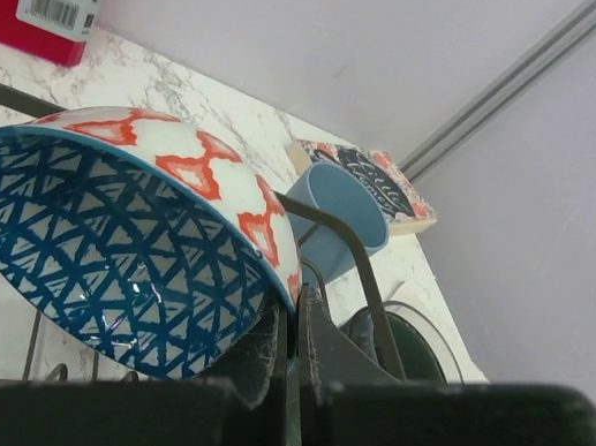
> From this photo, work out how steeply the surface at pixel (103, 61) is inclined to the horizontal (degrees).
About 0°
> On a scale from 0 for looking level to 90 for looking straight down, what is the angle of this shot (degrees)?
About 34°
